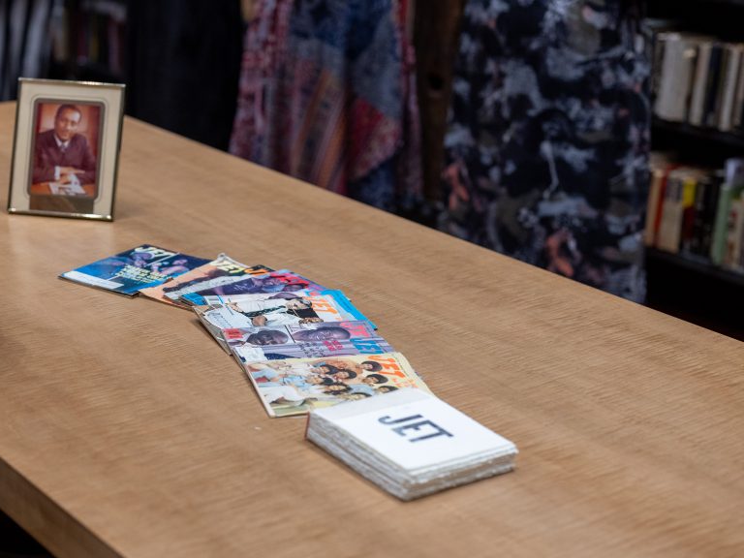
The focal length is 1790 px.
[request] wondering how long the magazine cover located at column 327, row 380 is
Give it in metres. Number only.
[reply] 0.18
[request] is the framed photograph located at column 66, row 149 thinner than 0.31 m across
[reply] Yes
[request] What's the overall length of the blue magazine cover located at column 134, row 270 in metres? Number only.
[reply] 0.19
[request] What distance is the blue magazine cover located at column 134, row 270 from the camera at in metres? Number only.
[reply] 2.27
